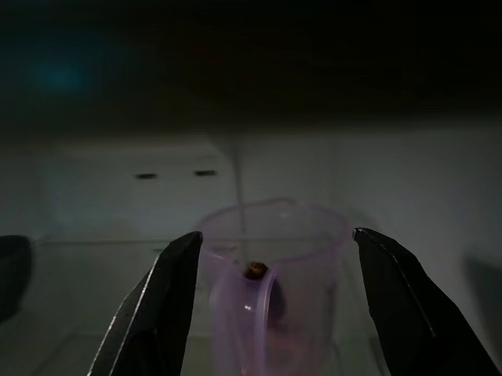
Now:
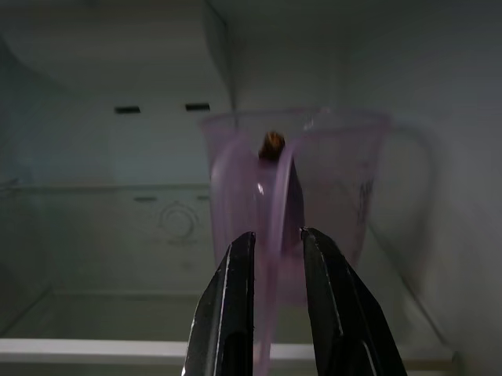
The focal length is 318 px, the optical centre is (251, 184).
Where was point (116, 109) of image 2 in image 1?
[136, 175]
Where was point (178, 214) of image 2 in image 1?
hidden
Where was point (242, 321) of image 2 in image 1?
on the gripper
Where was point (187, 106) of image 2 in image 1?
[197, 173]
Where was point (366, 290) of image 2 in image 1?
on the gripper
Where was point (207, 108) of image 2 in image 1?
[214, 173]
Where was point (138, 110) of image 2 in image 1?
[155, 176]
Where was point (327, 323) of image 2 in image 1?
on the gripper
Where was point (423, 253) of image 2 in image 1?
hidden
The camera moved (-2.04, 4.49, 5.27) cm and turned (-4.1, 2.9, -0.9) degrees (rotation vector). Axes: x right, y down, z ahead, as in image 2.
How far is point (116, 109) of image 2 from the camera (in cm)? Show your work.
In image 1: (136, 175)
Lens distortion: small
Corrected for the turn = (136, 175) rotated by (4.1, -2.9, 0.9) degrees = (117, 150)
Disparity in y = 150 - 109 = 41 px
Pixels from centre = 150 - 184 = -34 px
Depth = (focal length * move down - pixels from centre * move ahead) / disparity = (318 * 4.49 - (-34) * 5.27) / 41 = (1427.82 - (-179.18)) / 41 = 1607 / 41 = 39.2 cm
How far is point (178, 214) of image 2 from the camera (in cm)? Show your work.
In image 1: hidden, so can't triangulate
Depth by eye ~ 43.2 cm
